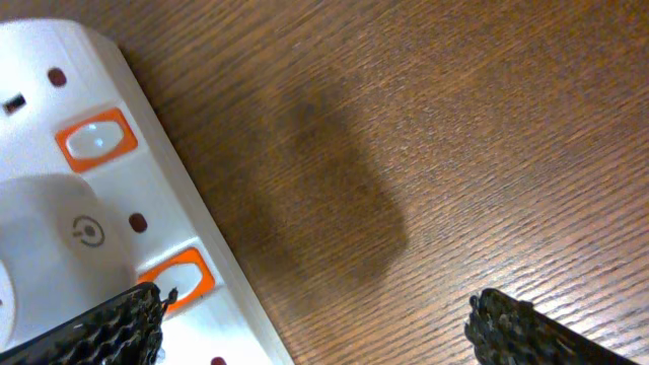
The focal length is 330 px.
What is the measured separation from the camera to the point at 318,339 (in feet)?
0.432

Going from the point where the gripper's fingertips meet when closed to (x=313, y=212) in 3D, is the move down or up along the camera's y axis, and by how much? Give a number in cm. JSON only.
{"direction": "up", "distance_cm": 2.3}

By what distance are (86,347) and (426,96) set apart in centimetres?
12.4

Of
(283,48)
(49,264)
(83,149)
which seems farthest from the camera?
(283,48)

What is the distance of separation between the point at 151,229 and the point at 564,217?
0.487ft

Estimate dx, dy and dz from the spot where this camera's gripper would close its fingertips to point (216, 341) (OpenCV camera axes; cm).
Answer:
(-3.5, 1.9, 1.5)

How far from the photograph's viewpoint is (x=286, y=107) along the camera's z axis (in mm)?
129

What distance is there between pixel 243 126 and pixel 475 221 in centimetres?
9.7

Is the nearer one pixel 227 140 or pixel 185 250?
pixel 185 250

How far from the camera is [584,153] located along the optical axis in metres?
0.121

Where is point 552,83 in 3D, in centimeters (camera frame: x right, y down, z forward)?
(8.6, -3.6, 12.1)

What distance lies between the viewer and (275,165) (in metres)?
0.131

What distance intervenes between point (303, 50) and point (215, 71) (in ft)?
0.119

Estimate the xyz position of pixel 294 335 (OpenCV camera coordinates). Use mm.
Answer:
(-11, 62, 132)

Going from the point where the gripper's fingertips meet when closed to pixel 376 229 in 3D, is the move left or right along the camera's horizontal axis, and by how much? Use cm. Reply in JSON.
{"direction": "right", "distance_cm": 2.2}

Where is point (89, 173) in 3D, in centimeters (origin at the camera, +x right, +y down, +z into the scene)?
(-7.6, -0.3, 10.7)

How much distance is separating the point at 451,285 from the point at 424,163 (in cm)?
4.8

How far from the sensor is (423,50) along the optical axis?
0.124 metres

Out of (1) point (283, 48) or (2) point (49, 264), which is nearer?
(2) point (49, 264)

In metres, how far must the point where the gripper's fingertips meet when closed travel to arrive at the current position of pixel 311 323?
0.043

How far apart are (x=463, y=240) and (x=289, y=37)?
10.4 centimetres

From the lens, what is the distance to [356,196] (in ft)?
0.421

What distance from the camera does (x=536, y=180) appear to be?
12.3cm

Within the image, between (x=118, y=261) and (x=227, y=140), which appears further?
(x=227, y=140)

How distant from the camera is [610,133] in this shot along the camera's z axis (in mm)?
120

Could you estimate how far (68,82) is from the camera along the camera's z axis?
109 millimetres

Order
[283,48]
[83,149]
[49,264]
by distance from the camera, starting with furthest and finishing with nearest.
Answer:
[283,48] → [83,149] → [49,264]
